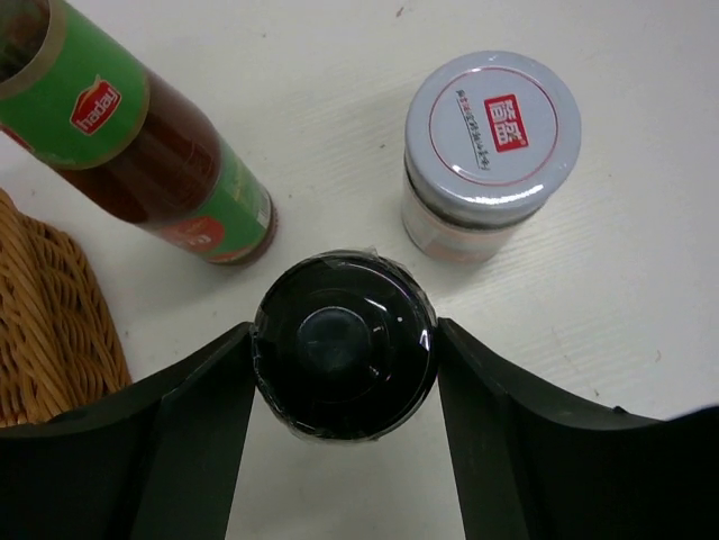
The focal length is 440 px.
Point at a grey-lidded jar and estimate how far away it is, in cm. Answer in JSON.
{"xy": [491, 135], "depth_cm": 15.3}
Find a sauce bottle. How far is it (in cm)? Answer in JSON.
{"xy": [145, 169], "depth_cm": 14.1}
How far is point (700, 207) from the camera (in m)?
0.24
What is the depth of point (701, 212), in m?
0.24
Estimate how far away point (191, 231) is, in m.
0.18
